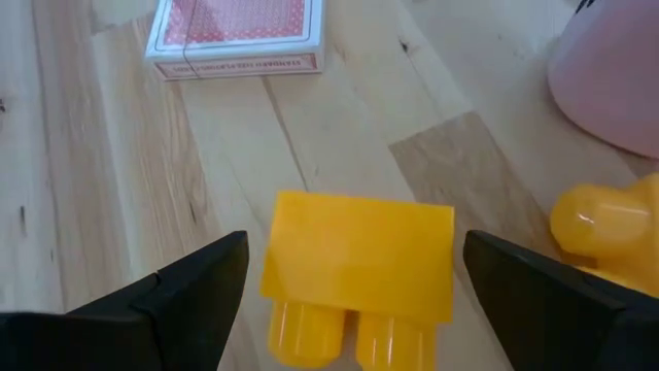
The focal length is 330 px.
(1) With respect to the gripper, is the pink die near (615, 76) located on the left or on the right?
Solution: I'd say right.
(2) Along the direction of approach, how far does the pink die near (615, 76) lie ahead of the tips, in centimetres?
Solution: I'd say 3.0 cm.
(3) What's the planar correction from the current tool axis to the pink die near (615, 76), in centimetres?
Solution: You'd move 9.2 cm to the right and 5.3 cm up.
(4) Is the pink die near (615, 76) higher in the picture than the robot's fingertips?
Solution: Yes.
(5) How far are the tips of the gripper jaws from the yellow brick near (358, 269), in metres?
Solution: Estimated at 0.008 m.
